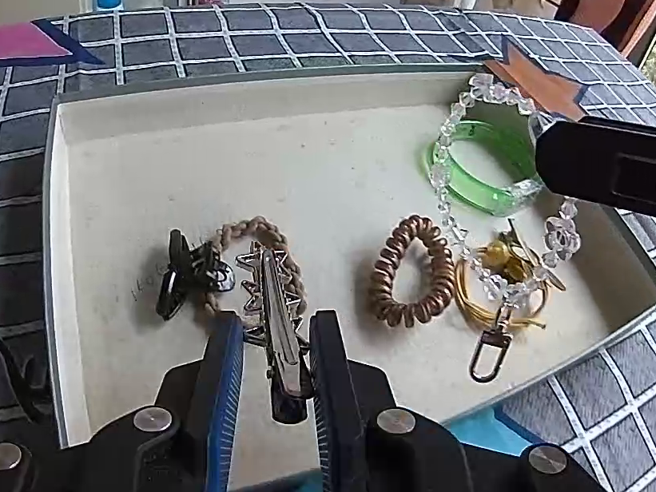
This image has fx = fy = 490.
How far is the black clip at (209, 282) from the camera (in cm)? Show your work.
Actual span ~ 3.0 cm
Opposite edges: (165, 273), (234, 287)
Apparent span = sqrt((234 - 165)**2 + (287 - 273)**2) = 70 px
Distance = focal length * actual span / apparent span = 490 * 3.0 / 70 = 21.0 cm
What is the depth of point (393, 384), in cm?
19.2
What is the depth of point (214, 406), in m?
0.084
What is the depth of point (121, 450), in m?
0.069
